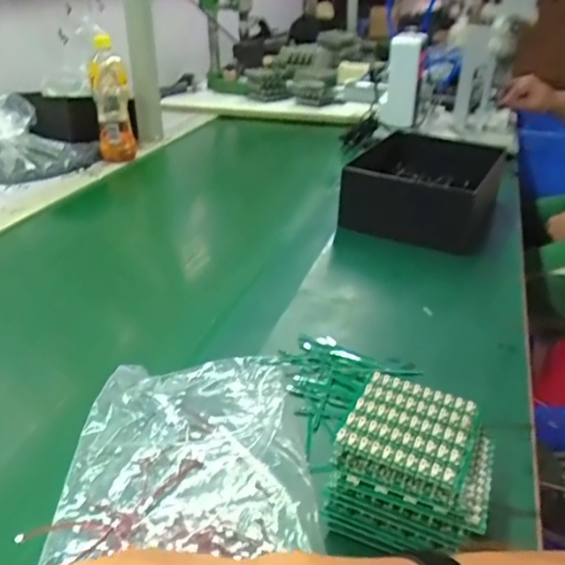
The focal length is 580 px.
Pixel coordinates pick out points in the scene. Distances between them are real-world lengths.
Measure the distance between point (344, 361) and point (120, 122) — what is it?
0.75 m

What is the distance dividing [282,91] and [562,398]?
3.582ft

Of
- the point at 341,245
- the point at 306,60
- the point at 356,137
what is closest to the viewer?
the point at 341,245

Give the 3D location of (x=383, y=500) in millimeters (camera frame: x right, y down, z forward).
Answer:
(61, 133, 353)

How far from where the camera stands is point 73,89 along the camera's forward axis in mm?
1159

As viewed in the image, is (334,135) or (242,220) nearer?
(334,135)

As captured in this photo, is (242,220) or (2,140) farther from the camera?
(242,220)

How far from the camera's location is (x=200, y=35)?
176.4 centimetres

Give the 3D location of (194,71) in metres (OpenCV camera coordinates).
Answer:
(-0.291, -0.697, 1.910)

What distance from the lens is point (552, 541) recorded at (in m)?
0.81

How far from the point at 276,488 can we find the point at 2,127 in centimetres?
89.8

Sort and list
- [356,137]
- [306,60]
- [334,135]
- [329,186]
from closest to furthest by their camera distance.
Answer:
[329,186]
[356,137]
[334,135]
[306,60]

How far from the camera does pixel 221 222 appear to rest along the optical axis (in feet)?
5.81

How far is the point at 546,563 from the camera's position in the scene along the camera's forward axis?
31.1 centimetres

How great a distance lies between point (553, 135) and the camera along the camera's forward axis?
1595mm

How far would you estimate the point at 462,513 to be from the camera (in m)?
0.34

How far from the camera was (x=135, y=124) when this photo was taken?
118.8 cm

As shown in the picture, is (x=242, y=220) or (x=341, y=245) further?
(x=242, y=220)

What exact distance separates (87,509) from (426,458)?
224 millimetres

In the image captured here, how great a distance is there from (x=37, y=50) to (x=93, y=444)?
1198 mm

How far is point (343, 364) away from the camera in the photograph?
1.749 ft

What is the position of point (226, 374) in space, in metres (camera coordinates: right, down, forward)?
(-0.050, 0.081, 0.511)

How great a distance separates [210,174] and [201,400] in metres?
1.29
